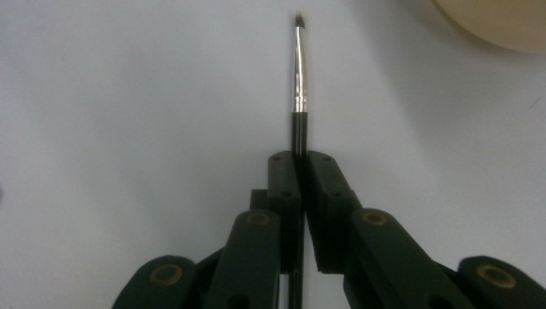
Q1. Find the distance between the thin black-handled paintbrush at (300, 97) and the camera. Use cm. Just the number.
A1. 11.1

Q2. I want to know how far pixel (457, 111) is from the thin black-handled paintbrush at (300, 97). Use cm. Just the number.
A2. 6.4

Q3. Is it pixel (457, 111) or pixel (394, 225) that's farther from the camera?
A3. pixel (457, 111)

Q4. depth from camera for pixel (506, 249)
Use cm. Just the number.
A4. 11.7

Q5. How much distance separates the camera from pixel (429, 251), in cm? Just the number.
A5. 11.8

